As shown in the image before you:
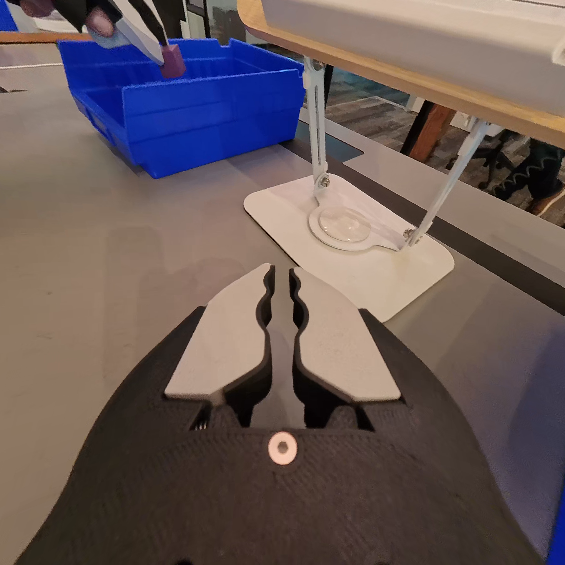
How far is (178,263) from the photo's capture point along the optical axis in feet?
0.771

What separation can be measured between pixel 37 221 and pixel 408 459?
363mm

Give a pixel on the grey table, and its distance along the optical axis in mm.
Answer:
(122, 244), 242 mm

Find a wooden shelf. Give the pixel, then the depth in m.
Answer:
(397,82), 0.142 m

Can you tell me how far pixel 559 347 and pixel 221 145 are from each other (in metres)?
0.450

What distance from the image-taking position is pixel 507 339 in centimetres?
21.5

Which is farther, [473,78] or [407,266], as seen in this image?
[407,266]

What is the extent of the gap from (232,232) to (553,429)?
0.319 metres

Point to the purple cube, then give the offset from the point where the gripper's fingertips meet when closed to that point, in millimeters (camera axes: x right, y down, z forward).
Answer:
[173,62], offset (-137, -266, 150)

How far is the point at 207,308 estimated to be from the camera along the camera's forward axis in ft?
0.311

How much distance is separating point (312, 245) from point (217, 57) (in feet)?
1.462

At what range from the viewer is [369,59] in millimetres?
147

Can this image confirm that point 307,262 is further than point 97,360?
Yes

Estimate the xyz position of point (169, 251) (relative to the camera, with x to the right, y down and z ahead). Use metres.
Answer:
(-0.116, -0.031, 0.243)

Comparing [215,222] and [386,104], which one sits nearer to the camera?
[215,222]

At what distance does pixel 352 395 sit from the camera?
0.211 ft

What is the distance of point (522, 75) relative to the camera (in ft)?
0.330

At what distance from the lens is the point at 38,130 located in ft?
1.210

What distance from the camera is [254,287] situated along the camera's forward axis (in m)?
0.107

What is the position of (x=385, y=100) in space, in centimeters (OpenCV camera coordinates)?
(152.3, -270.3, 352.0)
